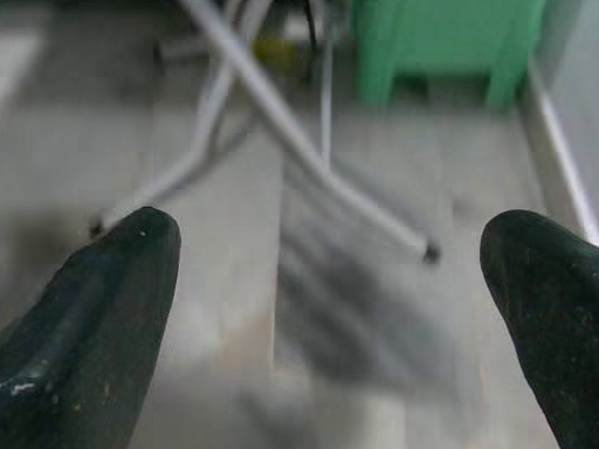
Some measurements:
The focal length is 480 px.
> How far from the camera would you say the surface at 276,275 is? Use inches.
32.5 inches
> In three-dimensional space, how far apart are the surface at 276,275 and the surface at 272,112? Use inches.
11.7 inches
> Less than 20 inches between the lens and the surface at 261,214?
no
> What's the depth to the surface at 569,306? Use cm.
7.2 centimetres
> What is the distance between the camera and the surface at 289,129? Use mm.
679 millimetres
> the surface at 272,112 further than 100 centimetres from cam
no
